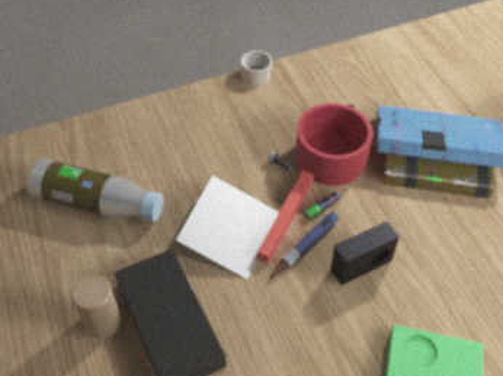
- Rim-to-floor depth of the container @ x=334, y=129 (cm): 4
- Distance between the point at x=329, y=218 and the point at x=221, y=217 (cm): 11
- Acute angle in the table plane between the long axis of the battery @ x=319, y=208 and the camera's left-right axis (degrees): 37
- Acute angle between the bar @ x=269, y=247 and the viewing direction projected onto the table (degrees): 26
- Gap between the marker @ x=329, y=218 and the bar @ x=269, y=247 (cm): 1
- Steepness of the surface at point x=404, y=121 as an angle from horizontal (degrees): 20
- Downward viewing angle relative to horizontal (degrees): 52
